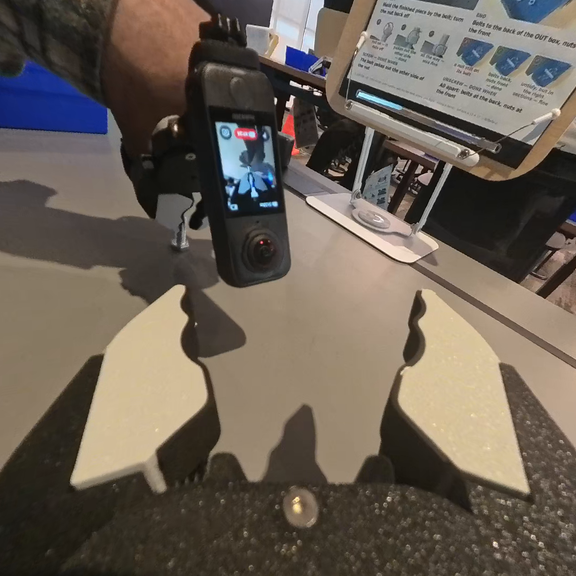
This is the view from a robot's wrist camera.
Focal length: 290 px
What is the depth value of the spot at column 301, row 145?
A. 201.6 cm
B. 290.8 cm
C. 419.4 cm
B.
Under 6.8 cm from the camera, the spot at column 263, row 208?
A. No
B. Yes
A.
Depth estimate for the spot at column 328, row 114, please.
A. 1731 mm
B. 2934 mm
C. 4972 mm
B.
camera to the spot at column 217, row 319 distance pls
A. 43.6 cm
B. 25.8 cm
B.
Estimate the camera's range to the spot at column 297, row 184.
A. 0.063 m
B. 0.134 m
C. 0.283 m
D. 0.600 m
D.
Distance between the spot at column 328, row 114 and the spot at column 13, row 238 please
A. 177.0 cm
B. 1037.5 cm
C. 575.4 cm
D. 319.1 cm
D.
